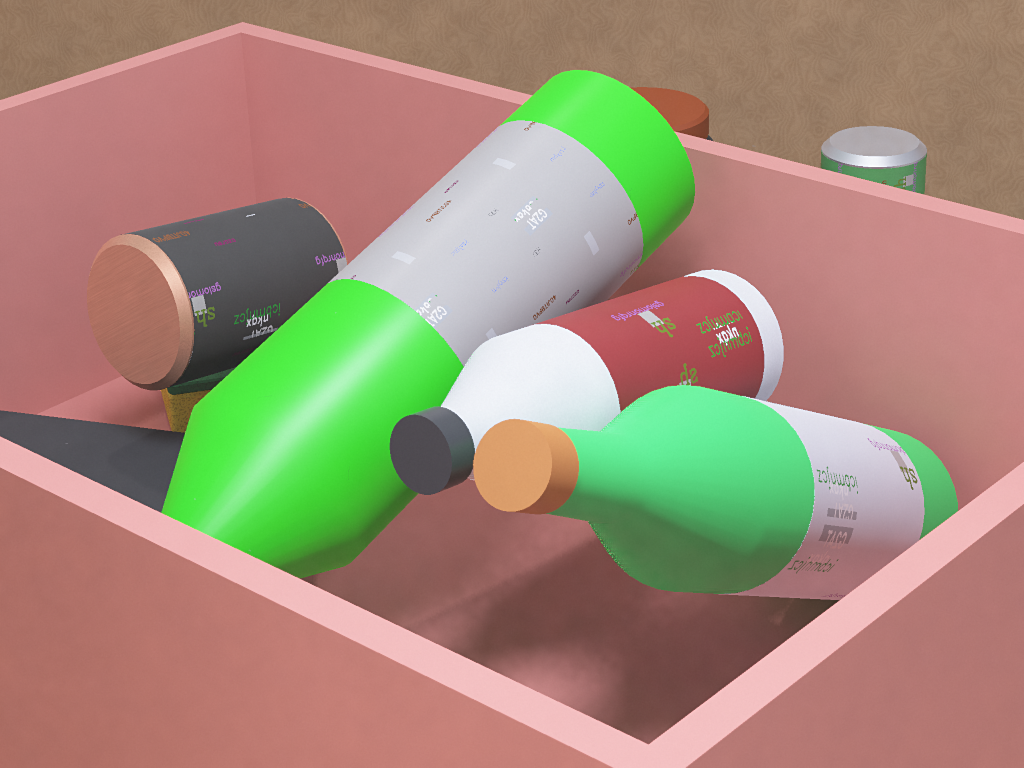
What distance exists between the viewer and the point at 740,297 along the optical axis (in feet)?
2.904

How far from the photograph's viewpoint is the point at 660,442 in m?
0.739

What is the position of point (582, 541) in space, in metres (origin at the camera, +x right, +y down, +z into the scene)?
(0.033, 0.073, 0.990)

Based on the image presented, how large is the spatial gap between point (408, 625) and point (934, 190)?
0.638m

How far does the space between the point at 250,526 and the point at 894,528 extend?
259mm

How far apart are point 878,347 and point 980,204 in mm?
508

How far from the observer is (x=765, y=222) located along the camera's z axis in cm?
96.2

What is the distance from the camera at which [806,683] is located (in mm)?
597

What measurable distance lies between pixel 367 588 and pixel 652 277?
205 mm

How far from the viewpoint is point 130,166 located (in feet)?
3.695

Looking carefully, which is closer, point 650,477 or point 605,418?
point 650,477

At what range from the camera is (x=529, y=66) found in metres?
1.475

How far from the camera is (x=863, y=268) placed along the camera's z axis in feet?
3.064

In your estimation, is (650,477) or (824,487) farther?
(824,487)

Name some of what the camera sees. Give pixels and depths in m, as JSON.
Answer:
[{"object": "bottle", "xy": [422, 319], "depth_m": 0.845}]

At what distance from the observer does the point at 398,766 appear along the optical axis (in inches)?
24.61

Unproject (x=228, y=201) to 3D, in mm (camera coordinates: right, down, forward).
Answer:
(-158, -102, 1187)

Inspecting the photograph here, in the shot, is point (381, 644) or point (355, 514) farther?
point (355, 514)
